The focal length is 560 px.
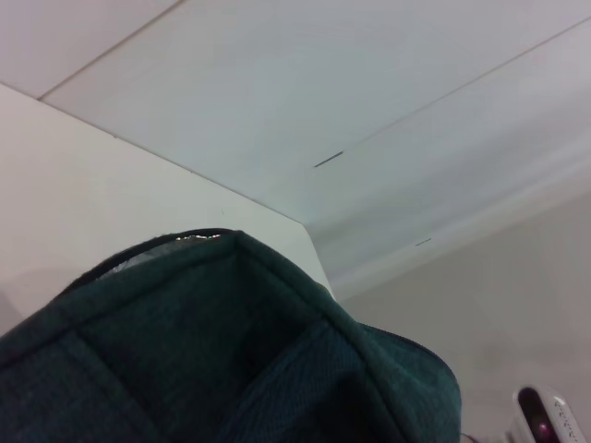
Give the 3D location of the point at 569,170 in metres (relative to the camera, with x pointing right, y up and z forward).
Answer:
(0.590, 0.114, 1.199)

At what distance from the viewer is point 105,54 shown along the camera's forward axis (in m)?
0.44

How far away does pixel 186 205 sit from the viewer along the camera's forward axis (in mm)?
616

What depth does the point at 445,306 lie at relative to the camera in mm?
1564

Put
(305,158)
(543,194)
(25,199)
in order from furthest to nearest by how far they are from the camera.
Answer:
(543,194) > (305,158) > (25,199)

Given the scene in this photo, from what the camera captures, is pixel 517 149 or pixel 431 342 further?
pixel 431 342

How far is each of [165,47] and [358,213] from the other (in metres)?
0.62

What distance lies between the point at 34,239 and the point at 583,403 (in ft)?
4.91

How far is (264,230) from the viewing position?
0.81 meters

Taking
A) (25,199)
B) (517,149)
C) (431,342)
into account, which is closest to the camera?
(25,199)

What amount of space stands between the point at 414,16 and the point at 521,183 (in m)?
0.75

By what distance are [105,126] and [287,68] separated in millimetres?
178

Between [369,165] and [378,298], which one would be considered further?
[378,298]

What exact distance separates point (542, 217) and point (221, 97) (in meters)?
1.23

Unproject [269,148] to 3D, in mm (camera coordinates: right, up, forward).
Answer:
(-24, 90, 669)

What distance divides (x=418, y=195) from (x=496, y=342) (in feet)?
2.30

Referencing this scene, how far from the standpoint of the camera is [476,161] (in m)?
0.95

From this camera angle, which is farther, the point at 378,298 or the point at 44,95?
the point at 378,298

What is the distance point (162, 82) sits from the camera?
1.611 ft

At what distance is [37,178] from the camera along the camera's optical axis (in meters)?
0.42

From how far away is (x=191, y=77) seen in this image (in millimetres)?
498

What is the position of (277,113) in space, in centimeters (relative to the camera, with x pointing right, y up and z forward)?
(-1.3, 11.8, 60.0)

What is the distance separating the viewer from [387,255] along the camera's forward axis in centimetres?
137.2
